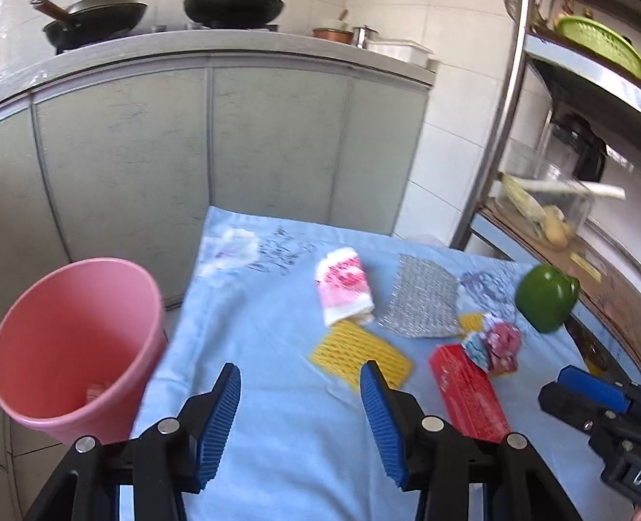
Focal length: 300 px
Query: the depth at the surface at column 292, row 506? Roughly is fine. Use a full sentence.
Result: The distance between the lens and the surface at column 292, row 506 is 14 cm.
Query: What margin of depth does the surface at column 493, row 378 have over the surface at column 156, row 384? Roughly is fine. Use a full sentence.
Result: How much farther the surface at column 493, row 378 is than the surface at column 156, row 384 from the camera: 6 cm.
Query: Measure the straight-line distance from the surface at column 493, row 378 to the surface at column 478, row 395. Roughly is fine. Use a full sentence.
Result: In the real scene, the surface at column 493, row 378 and the surface at column 478, row 395 are separated by 6 cm, point to point.
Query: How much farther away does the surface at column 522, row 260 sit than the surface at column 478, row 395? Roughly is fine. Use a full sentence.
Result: From the viewpoint, the surface at column 522, row 260 is farther than the surface at column 478, row 395 by approximately 25 cm.
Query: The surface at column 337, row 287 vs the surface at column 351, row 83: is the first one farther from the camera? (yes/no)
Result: no
